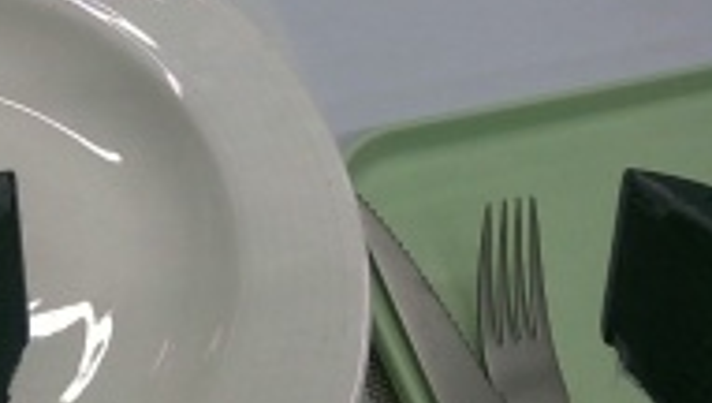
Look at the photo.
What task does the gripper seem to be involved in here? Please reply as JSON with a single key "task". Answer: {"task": "handling tableware"}
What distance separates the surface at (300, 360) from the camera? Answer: The photo places the surface at (300, 360) at a depth of 184 mm.
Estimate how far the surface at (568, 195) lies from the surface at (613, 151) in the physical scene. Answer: The estimated distance from the surface at (568, 195) to the surface at (613, 151) is 32 mm.
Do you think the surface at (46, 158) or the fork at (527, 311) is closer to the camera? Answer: Of the surface at (46, 158) and the fork at (527, 311), the shallower in depth is the surface at (46, 158).
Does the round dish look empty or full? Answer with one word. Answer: Empty
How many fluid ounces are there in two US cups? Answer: 16 fluid ounces
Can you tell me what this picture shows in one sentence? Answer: A close-up view between two dark gripper fingers shows a pale, shiny plate beside a green tray, with a metal knife and fork.
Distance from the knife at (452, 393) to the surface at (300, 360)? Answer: The 3D distance between the surface at (300, 360) and the knife at (452, 393) comes to 56 mm.
